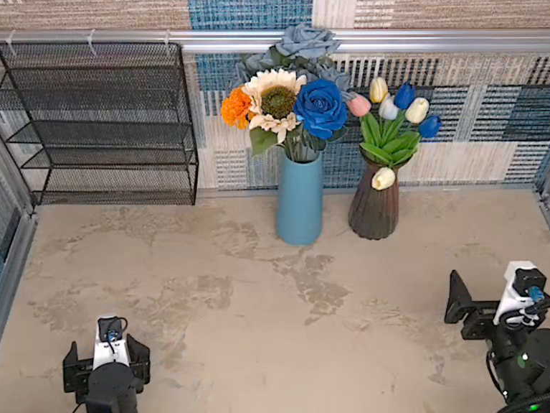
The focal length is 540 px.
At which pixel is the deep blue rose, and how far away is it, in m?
(323, 106), 0.706 m
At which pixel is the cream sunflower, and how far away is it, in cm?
(274, 101), 78.0 cm
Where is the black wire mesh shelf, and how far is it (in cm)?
(97, 124), 113.0 cm
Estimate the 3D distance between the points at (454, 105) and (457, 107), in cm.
1.2
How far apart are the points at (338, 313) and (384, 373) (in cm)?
14.7
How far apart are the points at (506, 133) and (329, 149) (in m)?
0.386
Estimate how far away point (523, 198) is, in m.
1.244
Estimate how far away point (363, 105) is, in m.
0.969
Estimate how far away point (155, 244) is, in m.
1.149
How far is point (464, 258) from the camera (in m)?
1.125
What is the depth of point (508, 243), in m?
1.157
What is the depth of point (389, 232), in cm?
113.9
